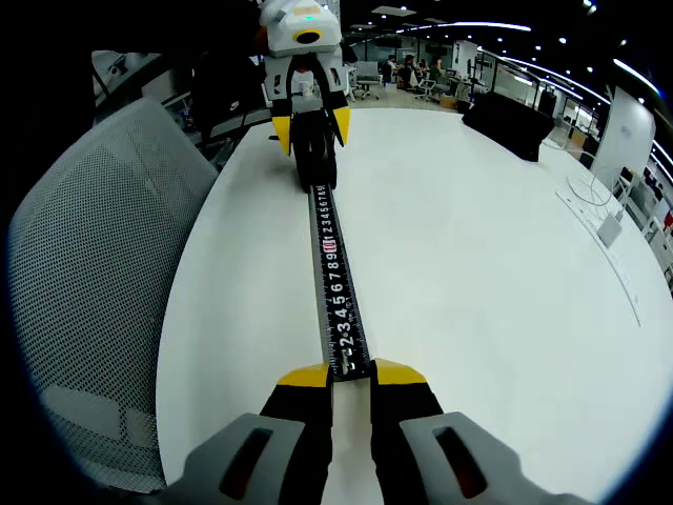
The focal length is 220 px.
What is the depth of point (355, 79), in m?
3.027
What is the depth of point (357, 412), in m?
0.111
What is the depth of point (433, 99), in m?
3.216
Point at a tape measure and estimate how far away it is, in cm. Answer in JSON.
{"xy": [342, 331], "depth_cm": 13.1}
